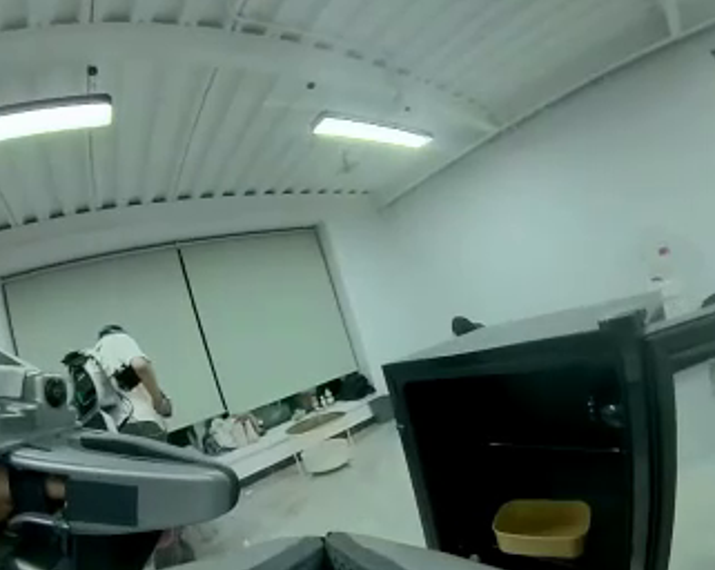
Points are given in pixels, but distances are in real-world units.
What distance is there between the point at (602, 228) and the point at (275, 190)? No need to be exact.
About 3.6 m.

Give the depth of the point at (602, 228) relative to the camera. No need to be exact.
About 3.0 m.

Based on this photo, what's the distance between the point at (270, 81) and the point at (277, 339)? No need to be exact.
About 2.6 m.

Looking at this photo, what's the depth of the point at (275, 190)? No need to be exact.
About 4.2 m.

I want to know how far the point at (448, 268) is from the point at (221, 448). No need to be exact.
About 3.5 m.

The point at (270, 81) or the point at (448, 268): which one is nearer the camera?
The point at (270, 81).

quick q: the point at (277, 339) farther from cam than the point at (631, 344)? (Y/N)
Y.

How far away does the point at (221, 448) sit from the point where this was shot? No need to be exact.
About 3.0 m.

